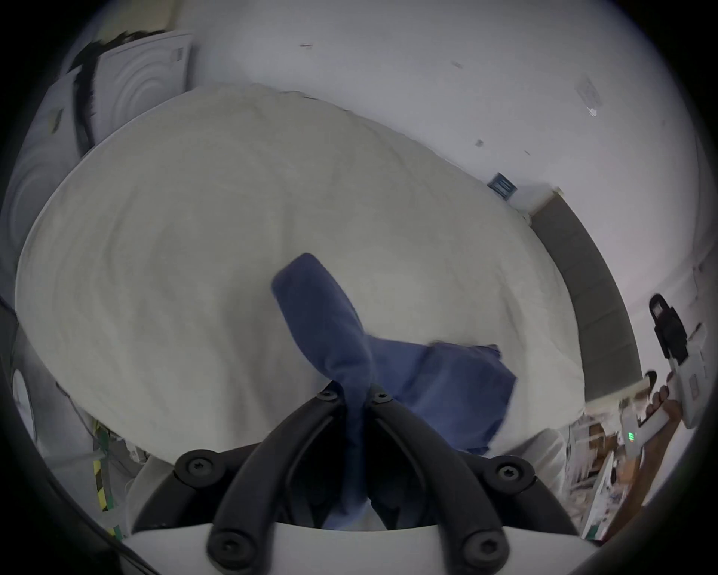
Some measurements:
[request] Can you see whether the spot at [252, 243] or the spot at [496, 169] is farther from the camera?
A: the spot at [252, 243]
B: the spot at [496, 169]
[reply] B
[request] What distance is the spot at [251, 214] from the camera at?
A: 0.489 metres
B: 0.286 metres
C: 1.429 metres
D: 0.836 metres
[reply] B
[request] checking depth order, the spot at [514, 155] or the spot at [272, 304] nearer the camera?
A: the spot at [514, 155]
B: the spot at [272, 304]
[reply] B
